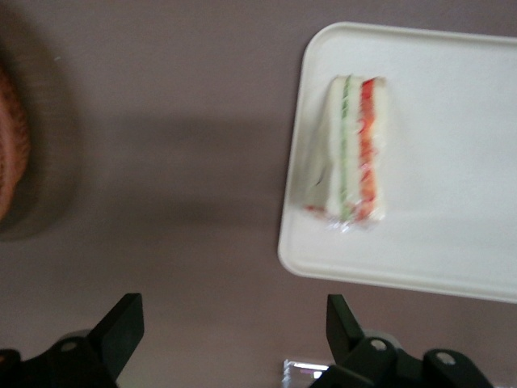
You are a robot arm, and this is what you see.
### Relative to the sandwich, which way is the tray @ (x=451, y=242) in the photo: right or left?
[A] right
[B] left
A

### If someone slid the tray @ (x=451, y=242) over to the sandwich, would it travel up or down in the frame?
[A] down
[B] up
B

